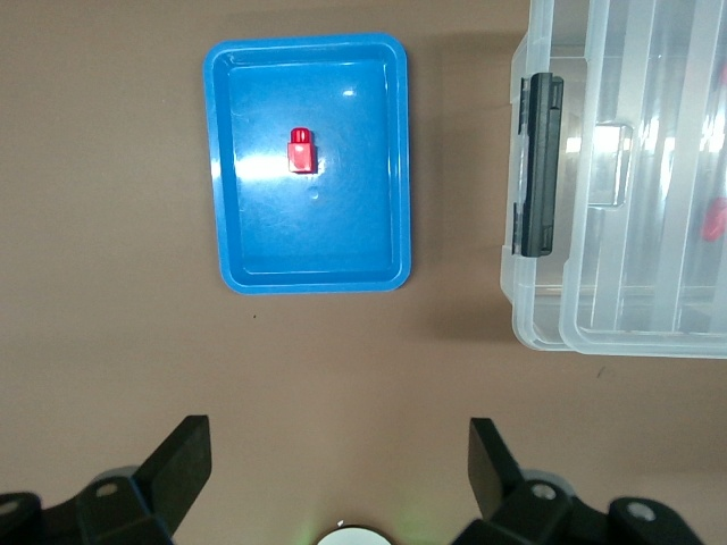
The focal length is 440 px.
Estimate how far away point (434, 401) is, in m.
0.67
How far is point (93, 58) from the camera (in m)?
0.59
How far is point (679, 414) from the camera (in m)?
0.66
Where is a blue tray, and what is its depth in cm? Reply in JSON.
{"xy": [326, 229], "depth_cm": 62.3}
